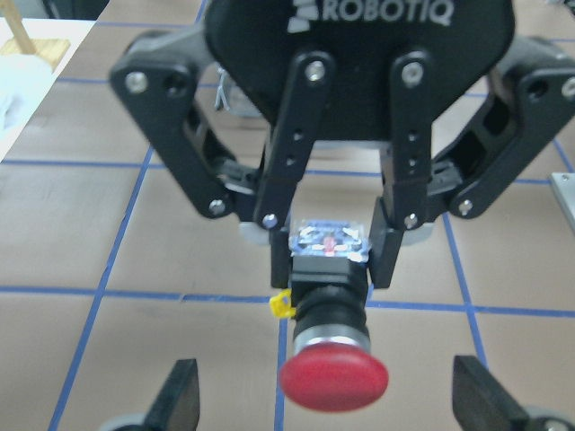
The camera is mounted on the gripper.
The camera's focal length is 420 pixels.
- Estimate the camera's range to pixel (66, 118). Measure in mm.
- 724 millimeters
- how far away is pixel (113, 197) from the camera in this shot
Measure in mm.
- 623 millimeters
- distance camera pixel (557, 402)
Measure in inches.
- 18.3 inches
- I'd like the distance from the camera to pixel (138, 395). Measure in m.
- 0.459 meters
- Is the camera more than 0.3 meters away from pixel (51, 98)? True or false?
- True
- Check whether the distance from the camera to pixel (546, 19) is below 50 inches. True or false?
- True
